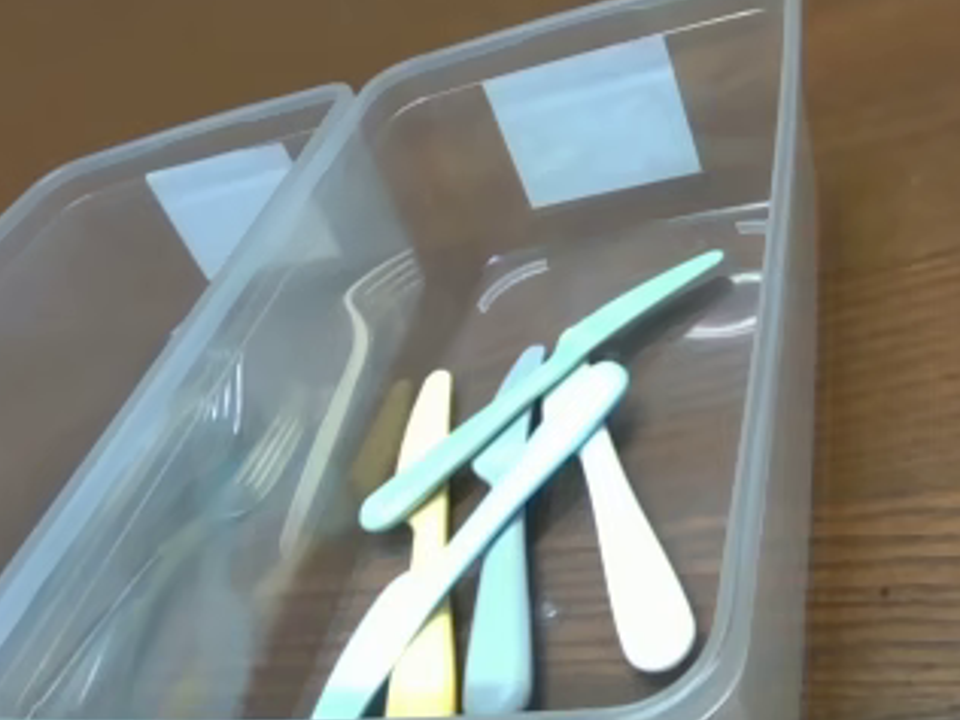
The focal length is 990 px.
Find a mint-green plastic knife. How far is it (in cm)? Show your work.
Location: (399, 496)
Edge pixels: (363, 522), (689, 259)
Size in pixels = √((689 − 363)² + (522 − 259)²) = 419 px
True size ≈ 16.1 cm
Depth = focal length × true size / size in pixels = 990 × 16.1 / 419 = 38.0 cm
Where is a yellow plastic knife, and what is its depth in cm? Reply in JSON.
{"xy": [426, 666], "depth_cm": 29.7}
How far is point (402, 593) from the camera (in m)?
0.315
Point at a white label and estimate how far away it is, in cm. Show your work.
Location: (590, 110)
Edge pixels: (509, 148), (679, 102)
Size in pixels = √((679 − 509)² + (148 − 102)²) = 176 px
True size ≈ 7.8 cm
Depth = focal length × true size / size in pixels = 990 × 7.8 / 176 = 43.9 cm
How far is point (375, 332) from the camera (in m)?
0.429
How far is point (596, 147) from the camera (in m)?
0.428
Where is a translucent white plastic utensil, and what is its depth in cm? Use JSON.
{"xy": [657, 627], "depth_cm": 28.0}
